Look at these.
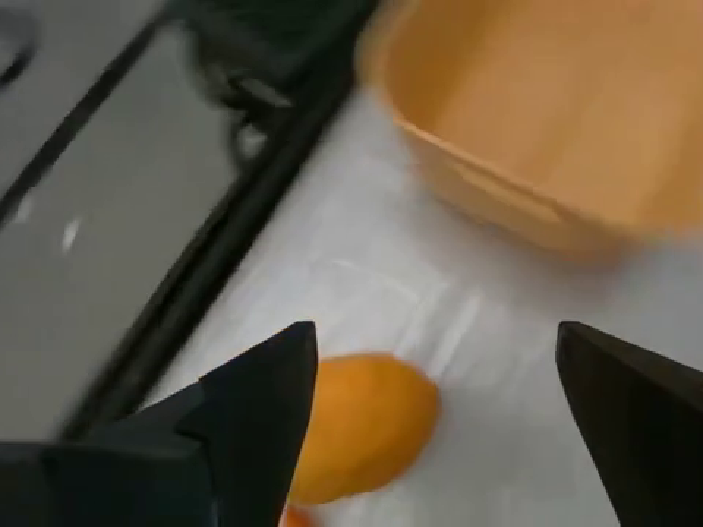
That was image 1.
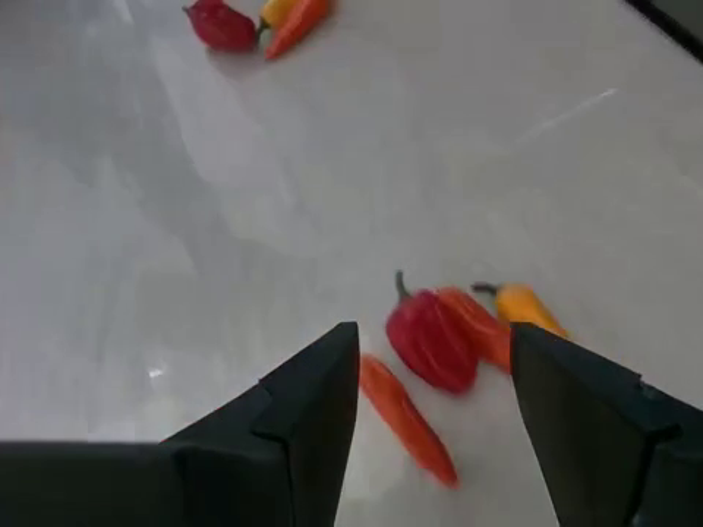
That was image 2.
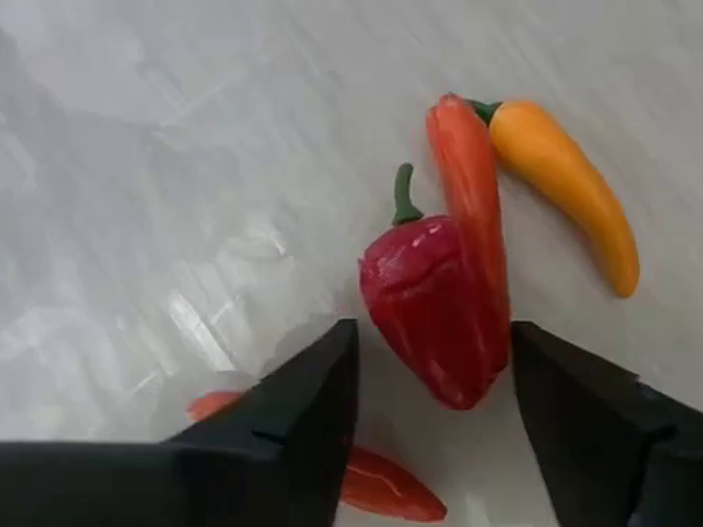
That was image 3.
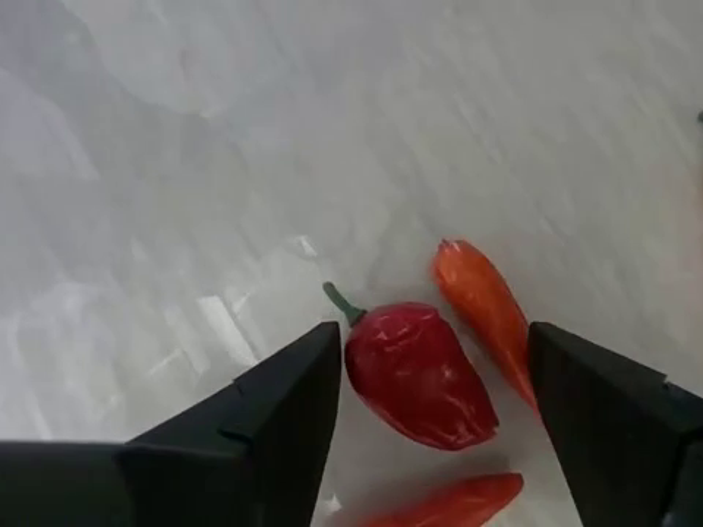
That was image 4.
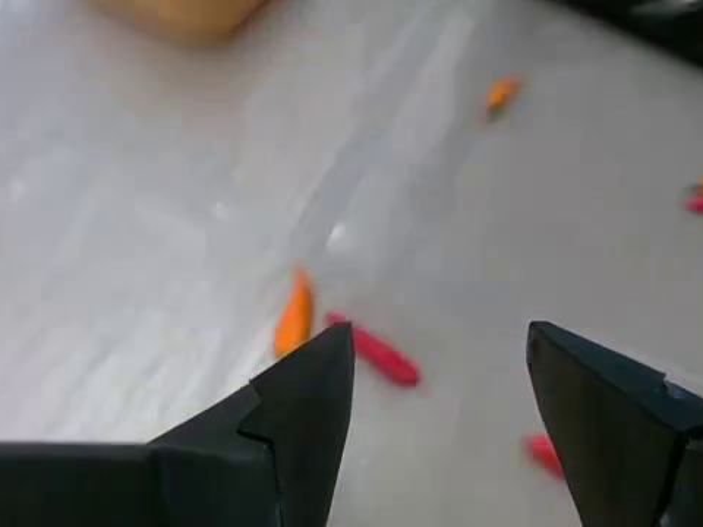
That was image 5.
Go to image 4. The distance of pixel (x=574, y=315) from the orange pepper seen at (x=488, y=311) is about 1 inch.
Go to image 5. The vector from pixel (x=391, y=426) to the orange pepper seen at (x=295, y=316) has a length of 3 inches.
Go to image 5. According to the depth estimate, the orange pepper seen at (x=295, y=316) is 10 inches from the camera.
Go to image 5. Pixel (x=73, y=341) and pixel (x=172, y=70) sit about 7 inches from each other.
